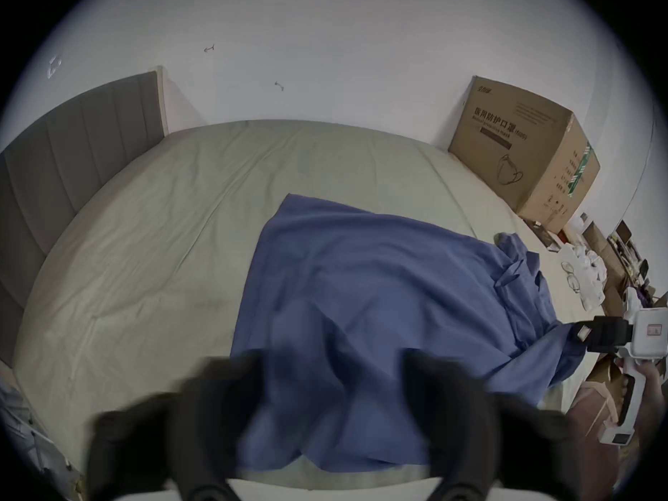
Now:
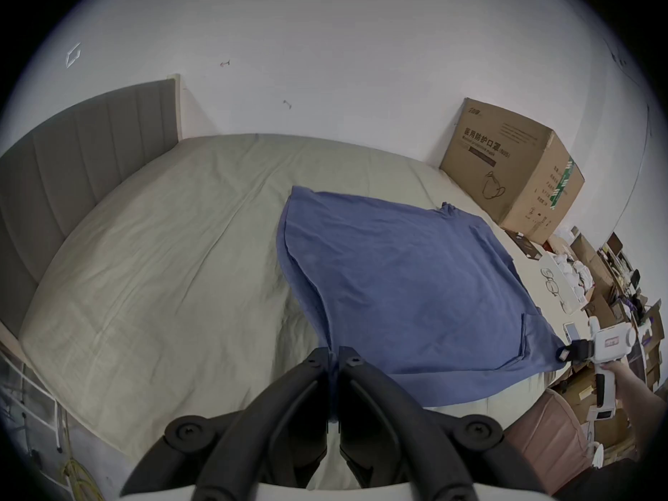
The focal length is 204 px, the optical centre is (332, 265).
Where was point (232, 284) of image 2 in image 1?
[202, 315]
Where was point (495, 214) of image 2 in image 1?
[512, 202]
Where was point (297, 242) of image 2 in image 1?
[287, 249]
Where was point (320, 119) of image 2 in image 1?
[316, 101]
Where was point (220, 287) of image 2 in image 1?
[187, 320]
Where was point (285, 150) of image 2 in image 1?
[277, 135]
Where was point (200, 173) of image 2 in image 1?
[179, 168]
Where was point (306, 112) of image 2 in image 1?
[300, 94]
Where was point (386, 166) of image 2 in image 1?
[392, 148]
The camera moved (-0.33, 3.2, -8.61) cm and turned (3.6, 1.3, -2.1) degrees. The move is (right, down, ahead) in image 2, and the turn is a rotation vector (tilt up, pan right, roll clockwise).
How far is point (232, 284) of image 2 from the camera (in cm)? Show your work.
Same point in image 1: (202, 315)
Lens distortion: too large to triangulate
Depth ~ 26.1 cm
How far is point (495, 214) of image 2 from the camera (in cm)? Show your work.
Same point in image 1: (512, 202)
Lens distortion: too large to triangulate
Depth ~ 68.8 cm
